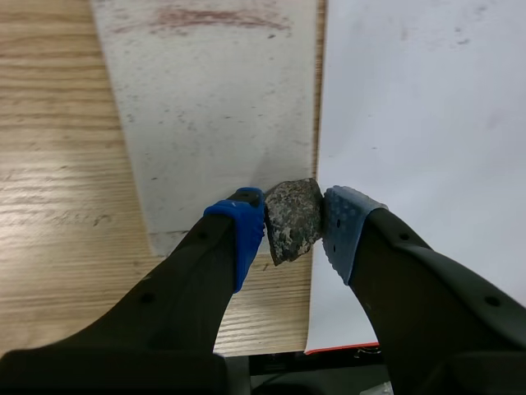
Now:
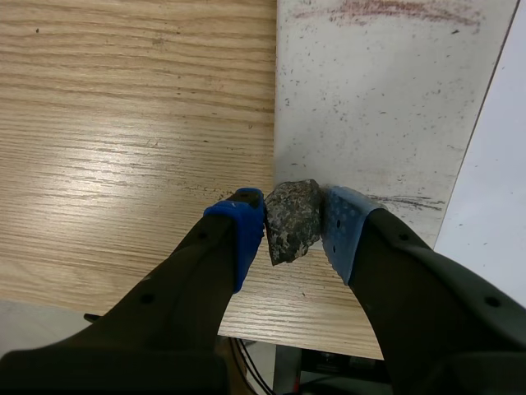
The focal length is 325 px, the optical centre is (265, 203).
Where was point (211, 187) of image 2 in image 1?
[83, 213]
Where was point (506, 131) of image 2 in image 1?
[348, 121]
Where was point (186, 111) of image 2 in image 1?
[35, 138]
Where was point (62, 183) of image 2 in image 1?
out of view
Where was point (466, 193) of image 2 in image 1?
[330, 182]
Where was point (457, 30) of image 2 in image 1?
[272, 35]
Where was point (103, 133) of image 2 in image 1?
out of view
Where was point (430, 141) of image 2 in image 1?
[277, 138]
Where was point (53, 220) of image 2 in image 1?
out of view
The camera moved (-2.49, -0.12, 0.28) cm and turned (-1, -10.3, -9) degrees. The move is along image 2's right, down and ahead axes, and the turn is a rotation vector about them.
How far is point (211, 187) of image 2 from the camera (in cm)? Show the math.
Match in image 1: (83, 213)
Lens distortion: small
Without the rotation = (83, 213) rotated by (1, 10.3, 9) degrees = (154, 185)
Disparity in x = 154 - 211 = -57 px
Pixels from centre = 154 - 265 = -111 px
Depth = (focal length * move right - pixels from centre * move ahead) / disparity = (325 * (-2.49) - (-111) * 0.28) / (-57) = (-809.25 - (-31.08)) / (-57) = -778.17 / (-57) = 13.7 cm
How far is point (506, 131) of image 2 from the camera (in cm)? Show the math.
Match in image 1: (348, 121)
Lens distortion: small
Without the rotation = (348, 121) rotated by (1, 10.3, 9) degrees = (428, 129)
Disparity in x = 428 - 506 = -78 px
Pixels from centre = 428 - 265 = 163 px
Depth = (focal length * move right - pixels from centre * move ahead) / disparity = (325 * (-2.49) - 163 * 0.28) / (-78) = (-809.25 - 45.64) / (-78) = -854.89 / (-78) = 11.0 cm
